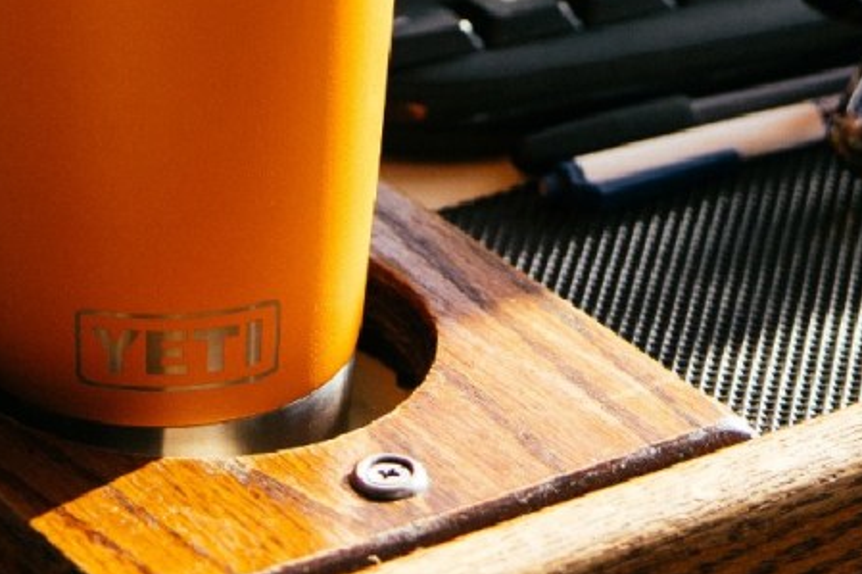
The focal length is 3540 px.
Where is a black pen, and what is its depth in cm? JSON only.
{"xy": [663, 118], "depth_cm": 72.9}
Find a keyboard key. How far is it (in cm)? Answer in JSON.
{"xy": [517, 12], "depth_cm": 73.9}
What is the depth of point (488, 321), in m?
0.66
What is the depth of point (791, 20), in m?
0.75
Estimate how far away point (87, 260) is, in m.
0.61
